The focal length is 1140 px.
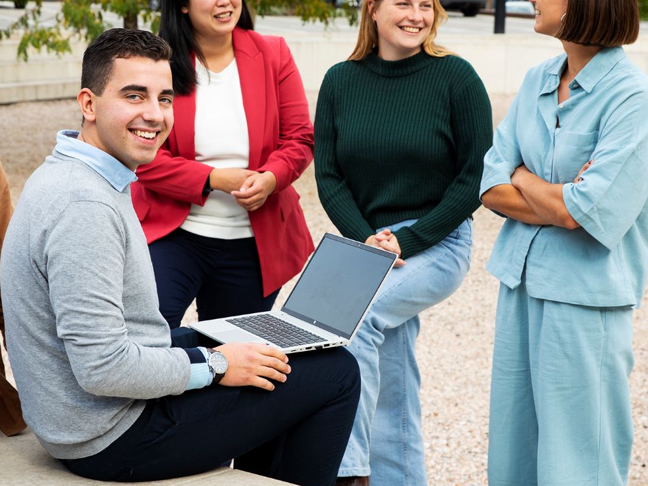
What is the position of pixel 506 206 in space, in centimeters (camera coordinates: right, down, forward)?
(52, -10, 324)

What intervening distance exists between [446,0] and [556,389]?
114 feet

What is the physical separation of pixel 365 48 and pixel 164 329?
136 centimetres

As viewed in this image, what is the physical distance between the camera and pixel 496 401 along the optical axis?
11.0 feet

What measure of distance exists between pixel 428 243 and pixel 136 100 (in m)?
1.20

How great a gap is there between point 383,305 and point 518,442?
0.58m

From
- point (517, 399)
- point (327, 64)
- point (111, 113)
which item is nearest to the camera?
point (111, 113)

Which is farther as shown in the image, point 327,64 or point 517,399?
point 327,64

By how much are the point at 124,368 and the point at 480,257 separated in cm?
626

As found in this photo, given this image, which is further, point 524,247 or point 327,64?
point 327,64

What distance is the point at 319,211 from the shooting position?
996 centimetres

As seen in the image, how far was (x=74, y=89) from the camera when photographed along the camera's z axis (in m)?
19.5

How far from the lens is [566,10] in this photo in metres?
3.04

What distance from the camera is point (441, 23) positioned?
3.79 metres

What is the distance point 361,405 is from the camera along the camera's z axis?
141 inches

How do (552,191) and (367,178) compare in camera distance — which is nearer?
(552,191)

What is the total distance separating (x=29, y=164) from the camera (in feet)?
38.8

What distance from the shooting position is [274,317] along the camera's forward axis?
342 cm

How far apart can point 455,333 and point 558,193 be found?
3.72 meters

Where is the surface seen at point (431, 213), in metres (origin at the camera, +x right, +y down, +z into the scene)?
(0.34, -0.10, 3.62)

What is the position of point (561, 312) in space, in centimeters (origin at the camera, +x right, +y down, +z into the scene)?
(65, 19, 313)

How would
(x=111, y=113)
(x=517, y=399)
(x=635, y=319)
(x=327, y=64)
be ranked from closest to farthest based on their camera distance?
(x=111, y=113) < (x=517, y=399) < (x=635, y=319) < (x=327, y=64)

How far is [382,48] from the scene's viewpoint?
3791 millimetres
